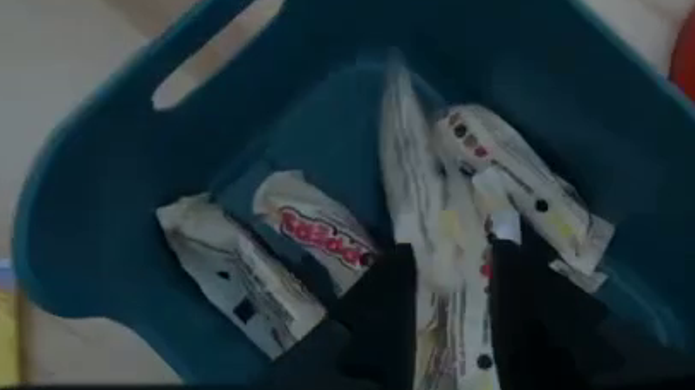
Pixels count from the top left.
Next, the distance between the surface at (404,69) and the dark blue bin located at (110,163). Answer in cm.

10.9

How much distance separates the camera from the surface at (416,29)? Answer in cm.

19.3

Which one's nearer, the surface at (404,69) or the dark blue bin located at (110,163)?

dark blue bin located at (110,163)

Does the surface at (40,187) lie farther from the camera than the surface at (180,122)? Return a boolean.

False

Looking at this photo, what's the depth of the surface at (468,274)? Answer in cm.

17.2

